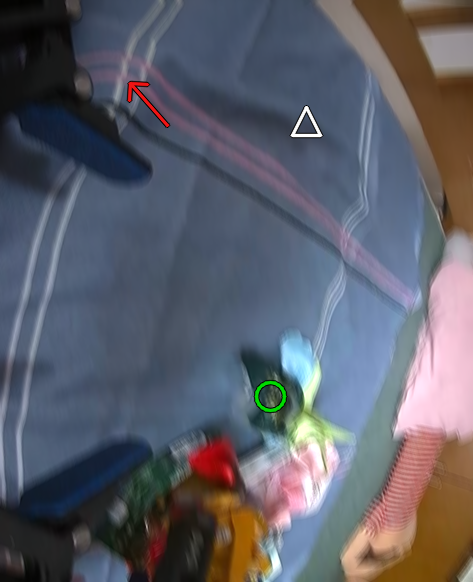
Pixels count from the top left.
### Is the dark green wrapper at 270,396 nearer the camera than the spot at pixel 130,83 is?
nope

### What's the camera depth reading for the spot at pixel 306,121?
11.0 inches from the camera.

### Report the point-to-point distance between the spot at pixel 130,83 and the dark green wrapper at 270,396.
roughly 9.7 inches

